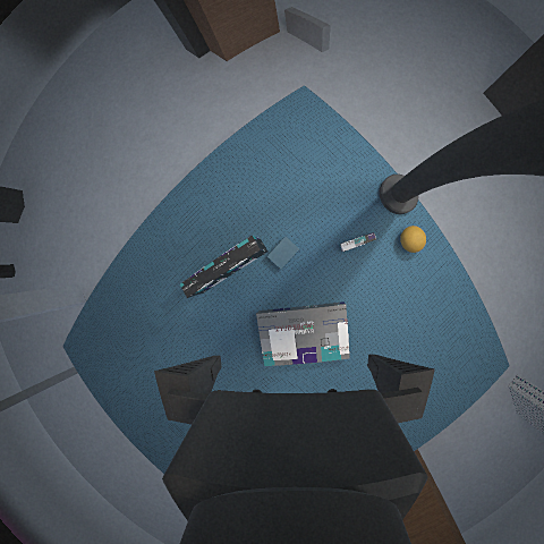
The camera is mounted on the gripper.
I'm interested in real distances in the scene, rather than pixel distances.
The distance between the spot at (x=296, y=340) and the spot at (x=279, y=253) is 18 centimeters.
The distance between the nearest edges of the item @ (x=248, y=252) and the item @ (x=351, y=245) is 15 centimeters.
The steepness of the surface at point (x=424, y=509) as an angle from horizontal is 90°.
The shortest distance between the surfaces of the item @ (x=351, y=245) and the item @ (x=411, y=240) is 5 centimeters.
